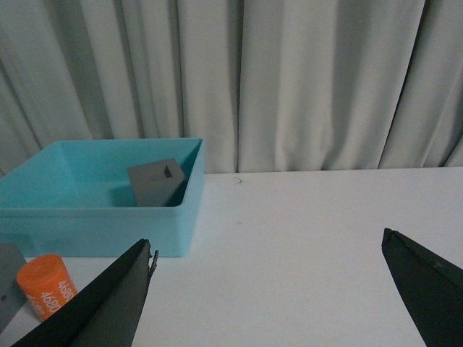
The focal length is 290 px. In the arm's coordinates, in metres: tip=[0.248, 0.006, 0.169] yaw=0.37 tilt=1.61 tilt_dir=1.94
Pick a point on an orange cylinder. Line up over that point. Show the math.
Orange cylinder: at (44, 280)
Spot straight below the gripper: below the image
Gap right in the image ≈ -0.224 m
Gap up in the image ≈ 0.150 m
Image right, in the arm's axes = (cos(yaw), sin(yaw)) = (cos(0.37), sin(0.37)) = (0.932, 0.362)
Image up, in the arm's axes = (-sin(yaw), cos(yaw)) = (-0.362, 0.932)
Move = gap right × image right + gap up × image up = -0.224 × (0.932, 0.362) + 0.150 × (-0.362, 0.932) = (-0.263, 0.059) m
Goal = tip + move = (0.248, 0.006) + (-0.263, 0.059) = (-0.015, 0.065) m
Distance to move = √((-0.263)² + 0.059²) = 0.270 m
Lined up already (within 0.02 m)? 0.270 ≥ 0.02, so no
